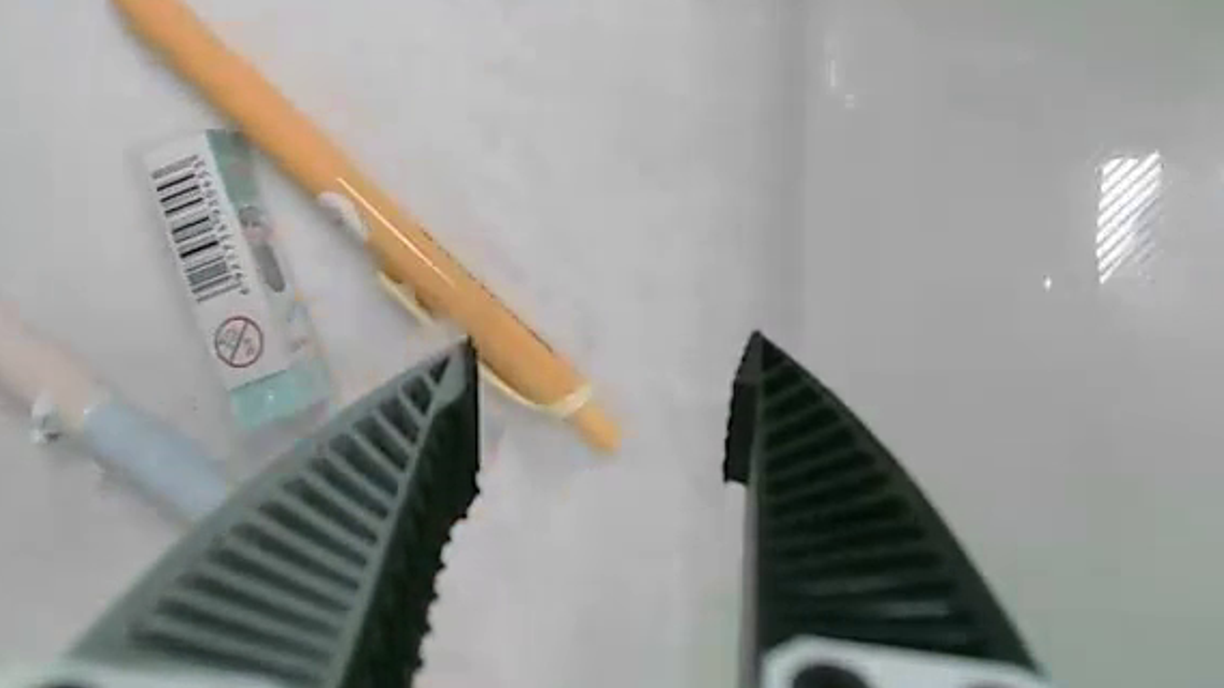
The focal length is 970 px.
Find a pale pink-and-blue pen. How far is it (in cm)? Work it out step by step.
Pixel: (9, 349)
Endpoints: (4, 401), (49, 338)
Size in the image = √((49 - 4)² + (401 - 338)²) = 77 px
Real size ≈ 1.8 cm
Depth = focal length · real size / size in the image = 970 · 1.8 / 77 = 22.7 cm
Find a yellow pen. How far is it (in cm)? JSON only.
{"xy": [353, 211], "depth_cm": 20.0}
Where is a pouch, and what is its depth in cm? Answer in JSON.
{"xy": [1012, 112], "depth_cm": 18.2}
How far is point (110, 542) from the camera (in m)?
0.210
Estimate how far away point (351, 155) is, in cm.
20.3
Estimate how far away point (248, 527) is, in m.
0.095
